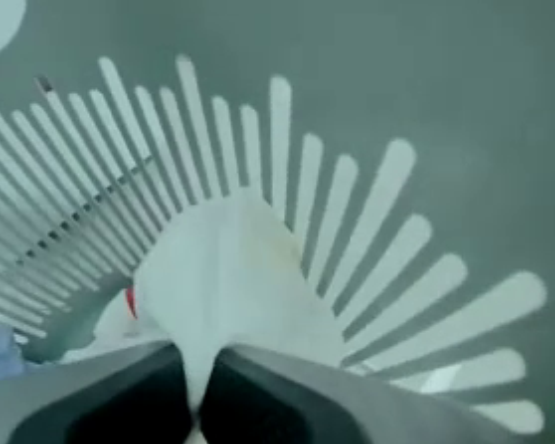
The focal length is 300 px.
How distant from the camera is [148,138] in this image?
0.431ft

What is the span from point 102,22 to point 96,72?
0.025 meters

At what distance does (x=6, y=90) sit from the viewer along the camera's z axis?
99mm

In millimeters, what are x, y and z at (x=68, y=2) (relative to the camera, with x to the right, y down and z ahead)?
(-73, -82, 76)

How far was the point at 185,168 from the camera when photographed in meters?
0.143

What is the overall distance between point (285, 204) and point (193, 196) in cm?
6.1

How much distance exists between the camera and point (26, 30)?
8.2cm

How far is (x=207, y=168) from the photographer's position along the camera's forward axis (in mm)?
139

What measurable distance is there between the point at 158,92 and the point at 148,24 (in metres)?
0.029

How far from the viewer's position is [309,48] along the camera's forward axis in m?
0.069

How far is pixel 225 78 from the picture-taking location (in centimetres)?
9.1

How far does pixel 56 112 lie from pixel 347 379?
165 mm

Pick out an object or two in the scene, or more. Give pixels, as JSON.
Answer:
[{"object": "crumpled white cloth", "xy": [237, 273]}]

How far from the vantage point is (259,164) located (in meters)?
0.116

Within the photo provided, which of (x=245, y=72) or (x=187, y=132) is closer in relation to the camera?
(x=245, y=72)

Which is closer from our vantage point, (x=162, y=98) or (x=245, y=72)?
(x=245, y=72)

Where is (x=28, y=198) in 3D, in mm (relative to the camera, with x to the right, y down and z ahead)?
(-152, -13, 144)
